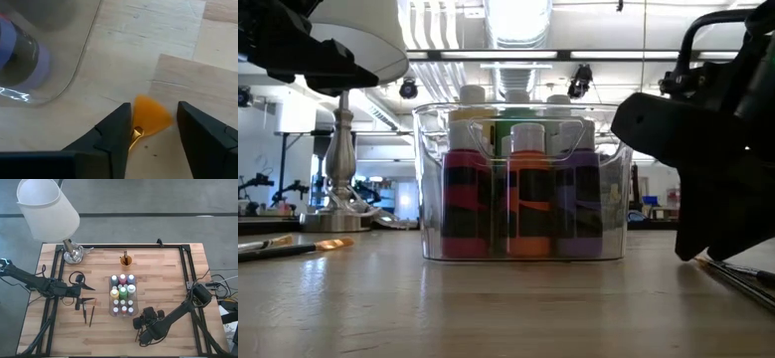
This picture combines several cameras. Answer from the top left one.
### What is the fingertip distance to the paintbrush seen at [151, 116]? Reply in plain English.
The distance from the fingertips to the paintbrush seen at [151, 116] is 6 mm.

